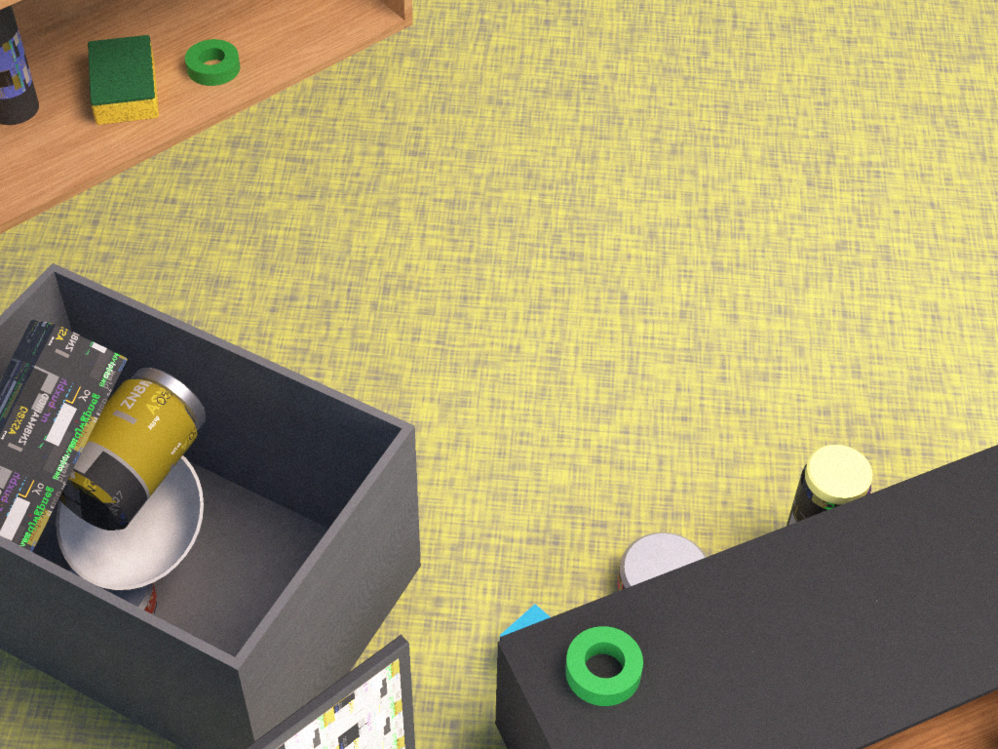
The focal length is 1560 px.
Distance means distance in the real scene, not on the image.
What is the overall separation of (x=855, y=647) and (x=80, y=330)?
756mm

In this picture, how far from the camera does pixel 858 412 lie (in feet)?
5.238

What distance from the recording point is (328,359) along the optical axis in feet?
5.346

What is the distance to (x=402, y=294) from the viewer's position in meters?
1.689

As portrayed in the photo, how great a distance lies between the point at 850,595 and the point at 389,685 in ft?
1.592

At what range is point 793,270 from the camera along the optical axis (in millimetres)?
1720

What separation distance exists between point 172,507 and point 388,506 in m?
0.236

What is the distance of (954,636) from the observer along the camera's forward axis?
126.8 cm

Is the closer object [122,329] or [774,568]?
[774,568]

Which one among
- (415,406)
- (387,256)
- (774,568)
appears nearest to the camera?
(774,568)

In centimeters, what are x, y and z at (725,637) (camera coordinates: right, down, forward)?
(18.4, 21.3, 126.4)

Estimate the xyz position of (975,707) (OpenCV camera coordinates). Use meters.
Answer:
(0.421, 0.295, 1.378)

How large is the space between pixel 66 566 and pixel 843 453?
72.5 cm

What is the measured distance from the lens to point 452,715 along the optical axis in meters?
1.376

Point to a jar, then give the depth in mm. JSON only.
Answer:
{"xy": [133, 449], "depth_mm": 1322}

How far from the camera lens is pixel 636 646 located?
1.237 meters

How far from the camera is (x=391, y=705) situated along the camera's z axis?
98.7 centimetres

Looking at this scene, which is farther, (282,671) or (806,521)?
(806,521)
